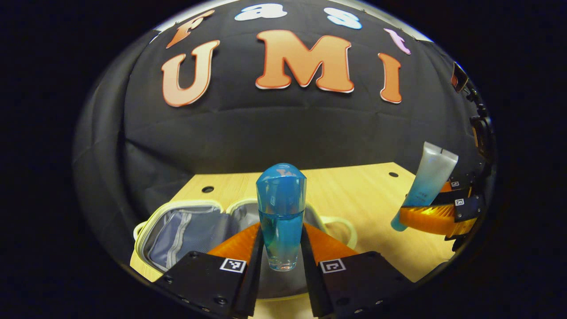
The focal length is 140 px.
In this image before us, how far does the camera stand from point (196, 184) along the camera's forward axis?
0.588 metres

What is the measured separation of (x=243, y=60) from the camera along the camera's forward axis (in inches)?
15.05

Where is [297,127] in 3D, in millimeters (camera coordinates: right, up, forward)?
(60, 155, 550)

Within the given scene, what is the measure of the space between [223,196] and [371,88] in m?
0.809

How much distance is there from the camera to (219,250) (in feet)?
0.255

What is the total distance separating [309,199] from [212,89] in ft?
1.939

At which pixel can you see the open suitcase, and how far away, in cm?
(186, 231), 26.0 cm

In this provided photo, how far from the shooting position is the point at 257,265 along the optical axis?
0.227ft

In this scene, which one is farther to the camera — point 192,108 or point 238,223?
point 192,108

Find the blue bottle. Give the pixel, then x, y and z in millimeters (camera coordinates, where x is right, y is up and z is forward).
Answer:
(281, 212), at (-1, -42, 98)

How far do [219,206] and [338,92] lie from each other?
2.047 ft

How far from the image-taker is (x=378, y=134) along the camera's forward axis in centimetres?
58.0

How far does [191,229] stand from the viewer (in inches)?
10.65

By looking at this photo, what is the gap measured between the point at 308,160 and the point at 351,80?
454 millimetres

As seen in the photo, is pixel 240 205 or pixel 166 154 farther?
pixel 166 154

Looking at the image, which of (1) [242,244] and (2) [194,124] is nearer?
(1) [242,244]

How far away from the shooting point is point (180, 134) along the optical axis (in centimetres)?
50.4

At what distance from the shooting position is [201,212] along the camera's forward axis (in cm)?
34.0

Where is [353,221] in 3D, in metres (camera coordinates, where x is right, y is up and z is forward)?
(0.207, -0.198, 0.343)
